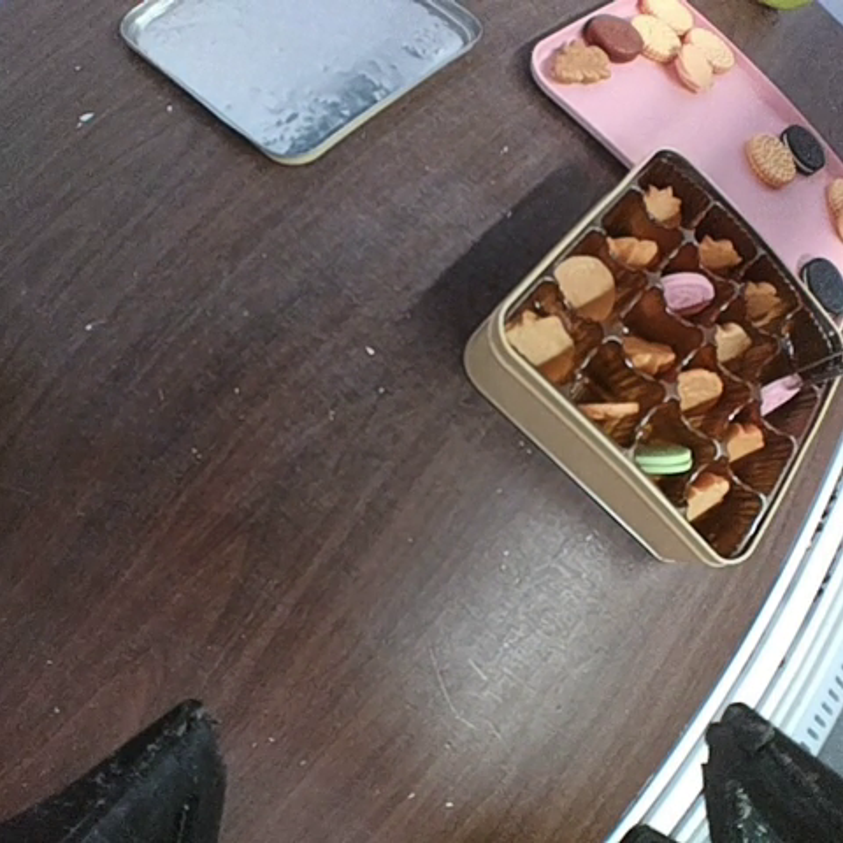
Sliding the pink cookie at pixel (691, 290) straight sideways out of the frame, which way is the shorter trip, right or left?

right

To move the pink cookie away from the middle of the image, do I slide it left or right?

right

Relative to the pink tray at pixel (640, 113), is steering to the left a move toward or away from it?

away from

